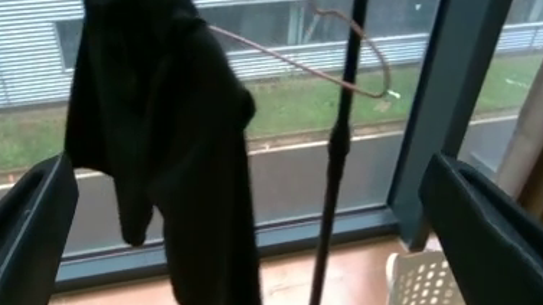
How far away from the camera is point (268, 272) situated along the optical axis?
154.1cm

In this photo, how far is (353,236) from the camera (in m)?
1.681

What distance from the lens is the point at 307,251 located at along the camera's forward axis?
163.9 cm

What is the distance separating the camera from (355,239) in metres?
1.684

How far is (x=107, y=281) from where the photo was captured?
1.456 metres

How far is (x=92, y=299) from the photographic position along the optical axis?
4.606 feet

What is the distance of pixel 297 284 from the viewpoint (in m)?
1.508

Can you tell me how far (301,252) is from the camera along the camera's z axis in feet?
5.359
